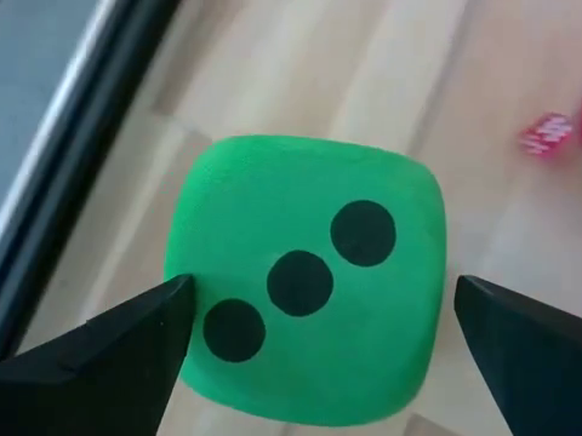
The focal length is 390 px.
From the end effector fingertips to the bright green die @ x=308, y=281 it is 0.3 inches.
